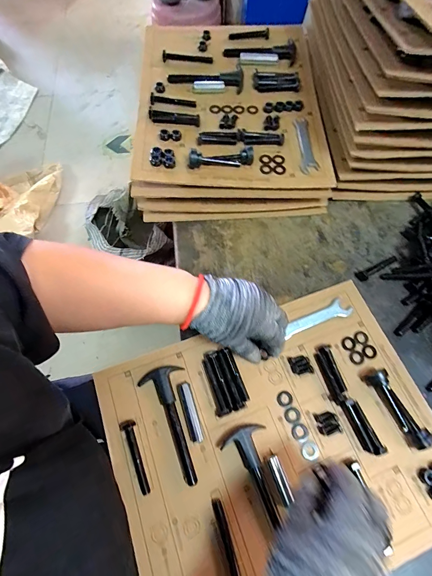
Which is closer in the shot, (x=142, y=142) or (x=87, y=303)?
(x=87, y=303)

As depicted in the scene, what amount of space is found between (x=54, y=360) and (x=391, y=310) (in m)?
0.533

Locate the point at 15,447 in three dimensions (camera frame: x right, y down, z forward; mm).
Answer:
(-130, 104, 194)

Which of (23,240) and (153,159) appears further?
(153,159)

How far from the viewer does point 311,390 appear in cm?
37.7

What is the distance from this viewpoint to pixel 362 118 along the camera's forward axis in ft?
1.357

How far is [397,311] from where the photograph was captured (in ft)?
1.419

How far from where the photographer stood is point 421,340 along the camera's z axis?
41.3cm

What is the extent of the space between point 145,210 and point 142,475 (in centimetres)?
35.8

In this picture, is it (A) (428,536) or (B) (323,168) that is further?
(B) (323,168)

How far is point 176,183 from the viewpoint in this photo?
43.6 cm

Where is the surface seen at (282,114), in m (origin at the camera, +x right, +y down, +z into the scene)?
(0.113, -0.291, 0.501)

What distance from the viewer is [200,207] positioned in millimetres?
473

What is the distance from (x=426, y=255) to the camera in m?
0.425

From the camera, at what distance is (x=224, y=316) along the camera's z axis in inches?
12.60

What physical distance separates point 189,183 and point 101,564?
42.0 cm

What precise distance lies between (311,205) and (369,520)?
401mm

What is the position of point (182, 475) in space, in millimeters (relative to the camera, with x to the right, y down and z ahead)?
(-38, 212, 337)

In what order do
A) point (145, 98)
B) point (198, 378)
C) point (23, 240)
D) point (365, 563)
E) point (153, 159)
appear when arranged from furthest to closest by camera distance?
point (145, 98), point (153, 159), point (198, 378), point (23, 240), point (365, 563)

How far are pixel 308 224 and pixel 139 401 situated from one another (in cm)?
36.7

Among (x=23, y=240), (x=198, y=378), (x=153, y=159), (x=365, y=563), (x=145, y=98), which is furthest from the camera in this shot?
(x=145, y=98)

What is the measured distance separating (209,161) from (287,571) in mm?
459

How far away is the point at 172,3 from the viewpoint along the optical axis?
1.228 metres
